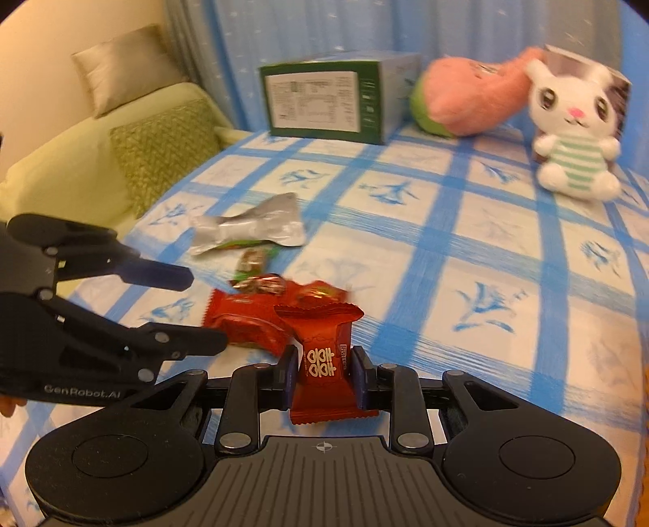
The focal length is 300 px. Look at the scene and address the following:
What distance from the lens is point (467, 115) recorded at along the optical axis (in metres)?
0.338

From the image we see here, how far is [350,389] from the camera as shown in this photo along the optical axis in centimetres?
12.4

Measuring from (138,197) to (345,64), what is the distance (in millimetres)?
952

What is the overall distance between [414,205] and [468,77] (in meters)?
0.249

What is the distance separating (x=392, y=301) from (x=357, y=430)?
98 mm

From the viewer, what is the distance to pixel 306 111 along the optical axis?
410mm

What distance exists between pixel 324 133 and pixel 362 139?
6.1 cm

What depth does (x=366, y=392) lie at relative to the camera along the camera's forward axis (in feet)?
0.320

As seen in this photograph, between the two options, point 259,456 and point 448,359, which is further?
point 448,359

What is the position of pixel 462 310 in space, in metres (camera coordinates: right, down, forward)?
(0.100, 0.021, 0.203)

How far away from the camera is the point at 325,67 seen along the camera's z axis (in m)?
0.347

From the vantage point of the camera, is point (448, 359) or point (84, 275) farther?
point (448, 359)

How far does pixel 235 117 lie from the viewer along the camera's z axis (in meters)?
1.167

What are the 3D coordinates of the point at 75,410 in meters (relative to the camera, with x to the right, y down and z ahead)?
(-0.203, 0.107, 0.172)

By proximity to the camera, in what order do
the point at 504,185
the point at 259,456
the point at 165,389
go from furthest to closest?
the point at 504,185, the point at 165,389, the point at 259,456

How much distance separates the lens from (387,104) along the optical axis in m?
0.368

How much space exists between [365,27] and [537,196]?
608mm

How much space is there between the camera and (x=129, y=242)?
313 millimetres

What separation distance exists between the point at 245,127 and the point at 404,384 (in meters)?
1.352

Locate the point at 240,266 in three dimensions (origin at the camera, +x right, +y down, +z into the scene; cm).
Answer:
(-6.7, -1.1, 24.3)

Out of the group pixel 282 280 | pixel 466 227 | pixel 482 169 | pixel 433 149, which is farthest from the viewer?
pixel 433 149

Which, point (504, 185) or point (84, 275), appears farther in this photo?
point (504, 185)

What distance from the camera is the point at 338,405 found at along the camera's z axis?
12.5 cm
